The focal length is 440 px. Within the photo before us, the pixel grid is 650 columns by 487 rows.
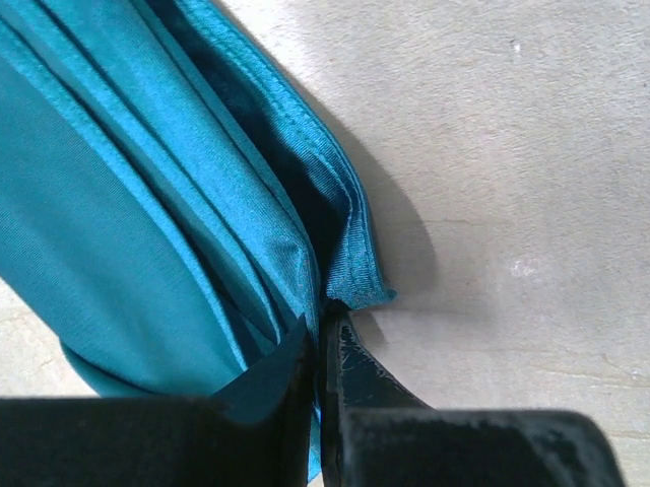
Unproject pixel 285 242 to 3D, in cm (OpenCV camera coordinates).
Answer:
(-1.2, 0.0, 13.9)

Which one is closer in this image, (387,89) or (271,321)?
(387,89)

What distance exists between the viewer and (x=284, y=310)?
15.4 centimetres

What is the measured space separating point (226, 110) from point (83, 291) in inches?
3.96

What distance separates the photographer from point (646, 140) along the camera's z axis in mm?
108

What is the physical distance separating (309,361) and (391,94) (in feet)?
0.252

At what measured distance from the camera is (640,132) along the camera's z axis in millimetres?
108

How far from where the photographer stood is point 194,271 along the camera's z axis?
6.27 inches

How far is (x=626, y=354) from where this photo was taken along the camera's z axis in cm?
13.0

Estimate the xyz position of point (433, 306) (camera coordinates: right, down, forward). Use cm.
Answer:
(3.7, 2.1, 14.6)

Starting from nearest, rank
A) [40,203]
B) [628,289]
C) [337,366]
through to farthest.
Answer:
[337,366] < [628,289] < [40,203]

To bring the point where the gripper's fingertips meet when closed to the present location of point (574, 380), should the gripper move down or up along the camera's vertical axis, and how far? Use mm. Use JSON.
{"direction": "down", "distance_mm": 20}

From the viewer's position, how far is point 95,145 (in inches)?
6.08

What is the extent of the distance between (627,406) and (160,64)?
0.184m

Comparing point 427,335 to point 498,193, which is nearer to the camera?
point 498,193

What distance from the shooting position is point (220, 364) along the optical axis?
0.573ft

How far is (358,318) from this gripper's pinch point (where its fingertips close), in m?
0.014

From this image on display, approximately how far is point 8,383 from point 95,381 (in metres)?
0.094

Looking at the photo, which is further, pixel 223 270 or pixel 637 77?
pixel 223 270

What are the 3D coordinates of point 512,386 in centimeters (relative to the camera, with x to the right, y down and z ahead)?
(6.5, 5.0, 14.8)

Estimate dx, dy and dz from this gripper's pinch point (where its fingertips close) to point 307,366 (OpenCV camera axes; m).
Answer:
(-0.005, 0.002, -0.047)

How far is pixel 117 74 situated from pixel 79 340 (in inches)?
4.43

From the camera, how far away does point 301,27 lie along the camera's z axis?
125mm

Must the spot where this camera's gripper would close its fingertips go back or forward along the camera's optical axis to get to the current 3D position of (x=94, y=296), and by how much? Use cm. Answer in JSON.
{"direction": "forward", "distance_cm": 3.3}

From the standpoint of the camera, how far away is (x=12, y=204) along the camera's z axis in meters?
0.175

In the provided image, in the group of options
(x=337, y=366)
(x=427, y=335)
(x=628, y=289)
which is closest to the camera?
(x=337, y=366)

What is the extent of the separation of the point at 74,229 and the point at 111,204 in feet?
0.072
